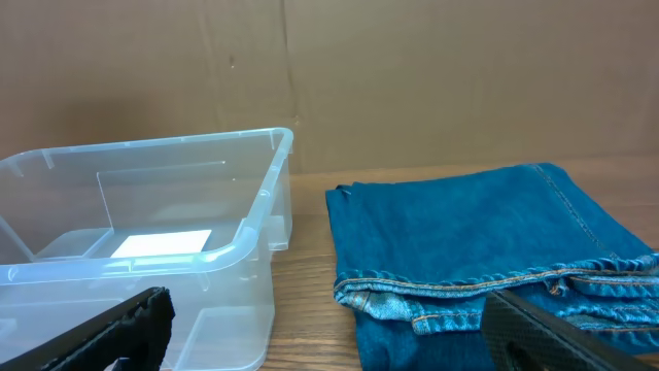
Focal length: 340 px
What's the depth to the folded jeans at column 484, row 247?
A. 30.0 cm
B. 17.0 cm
A.
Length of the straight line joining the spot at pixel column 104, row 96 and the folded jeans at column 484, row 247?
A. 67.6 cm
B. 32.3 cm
A.
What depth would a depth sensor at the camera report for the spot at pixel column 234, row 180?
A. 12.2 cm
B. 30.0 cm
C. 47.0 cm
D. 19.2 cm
C.
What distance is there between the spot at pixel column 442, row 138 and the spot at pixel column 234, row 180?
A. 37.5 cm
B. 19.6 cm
A.
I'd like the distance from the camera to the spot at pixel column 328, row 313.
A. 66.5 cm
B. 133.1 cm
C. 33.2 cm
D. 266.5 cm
C.
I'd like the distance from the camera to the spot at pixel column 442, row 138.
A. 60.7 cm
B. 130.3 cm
A.
